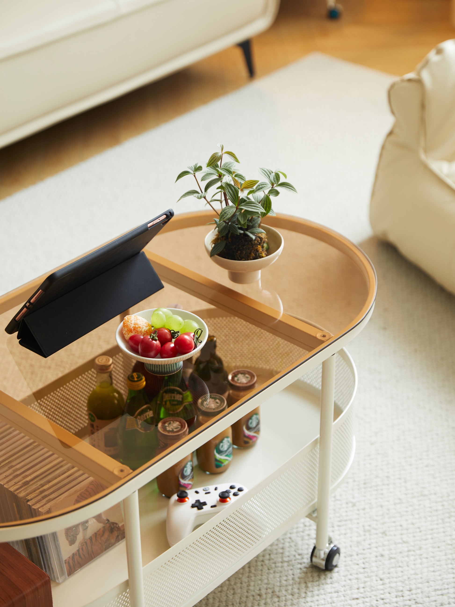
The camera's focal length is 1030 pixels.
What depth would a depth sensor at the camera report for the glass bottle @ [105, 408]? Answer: From the look of it, the glass bottle @ [105, 408] is 1.51 m from the camera.
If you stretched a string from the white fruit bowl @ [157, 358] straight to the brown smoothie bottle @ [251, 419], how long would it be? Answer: As the crow flies, the white fruit bowl @ [157, 358] to the brown smoothie bottle @ [251, 419] is 0.27 m.
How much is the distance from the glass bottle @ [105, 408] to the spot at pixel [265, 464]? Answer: The distance from the glass bottle @ [105, 408] to the spot at pixel [265, 464] is 0.34 m.
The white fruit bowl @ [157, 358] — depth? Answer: The white fruit bowl @ [157, 358] has a depth from the camera of 1.54 m.
